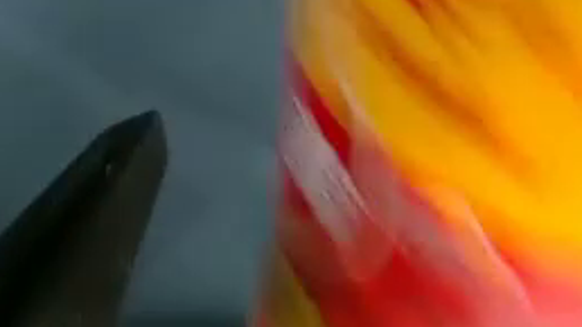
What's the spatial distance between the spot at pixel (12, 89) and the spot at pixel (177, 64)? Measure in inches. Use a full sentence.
The estimated distance from the spot at pixel (177, 64) to the spot at pixel (12, 89) is 2.2in.
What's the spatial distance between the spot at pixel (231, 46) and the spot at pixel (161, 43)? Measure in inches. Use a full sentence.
The estimated distance from the spot at pixel (161, 43) to the spot at pixel (231, 46) is 1.0in.
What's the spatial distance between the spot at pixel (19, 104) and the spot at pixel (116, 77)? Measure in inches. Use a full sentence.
The estimated distance from the spot at pixel (116, 77) to the spot at pixel (19, 104) is 1.3in.
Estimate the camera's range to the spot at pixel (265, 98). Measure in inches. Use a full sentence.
The distance between the lens and the spot at pixel (265, 98) is 11.0in.
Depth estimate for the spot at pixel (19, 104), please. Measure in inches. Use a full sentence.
By my estimate, the spot at pixel (19, 104) is 10.1in from the camera.
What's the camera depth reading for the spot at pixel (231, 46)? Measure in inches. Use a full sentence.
The spot at pixel (231, 46) sits 11.5in from the camera.
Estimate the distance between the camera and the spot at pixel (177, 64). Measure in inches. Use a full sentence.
The estimated depth of the spot at pixel (177, 64) from the camera is 11.0in.
